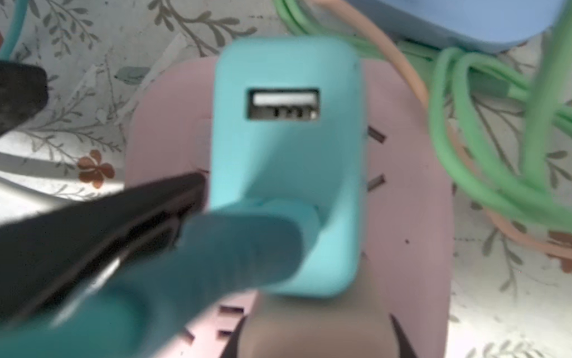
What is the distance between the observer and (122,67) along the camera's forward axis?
0.487ft

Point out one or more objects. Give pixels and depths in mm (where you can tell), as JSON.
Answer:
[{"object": "teal charger", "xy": [285, 154], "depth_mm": 63}, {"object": "pink socket", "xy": [406, 167]}]

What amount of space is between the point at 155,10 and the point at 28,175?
0.260 feet

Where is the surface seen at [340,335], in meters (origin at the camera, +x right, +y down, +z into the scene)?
(0.009, 0.023, 0.064)

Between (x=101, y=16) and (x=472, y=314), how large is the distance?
17.6 centimetres

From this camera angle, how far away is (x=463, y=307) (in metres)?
0.140

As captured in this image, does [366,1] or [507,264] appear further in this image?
[507,264]

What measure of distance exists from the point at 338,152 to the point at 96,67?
0.126m

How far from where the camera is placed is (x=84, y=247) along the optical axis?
0.071 meters

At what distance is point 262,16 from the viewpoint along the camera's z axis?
0.449 ft

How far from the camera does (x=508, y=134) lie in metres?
0.128

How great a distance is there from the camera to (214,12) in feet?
0.458

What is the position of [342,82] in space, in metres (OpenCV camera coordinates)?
(0.009, -0.015, 0.060)

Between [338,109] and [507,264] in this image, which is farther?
[507,264]

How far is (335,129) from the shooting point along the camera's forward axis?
6.1cm

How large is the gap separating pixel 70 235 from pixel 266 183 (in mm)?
35

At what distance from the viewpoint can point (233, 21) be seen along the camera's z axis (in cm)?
13.9

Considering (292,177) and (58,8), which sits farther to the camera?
(58,8)
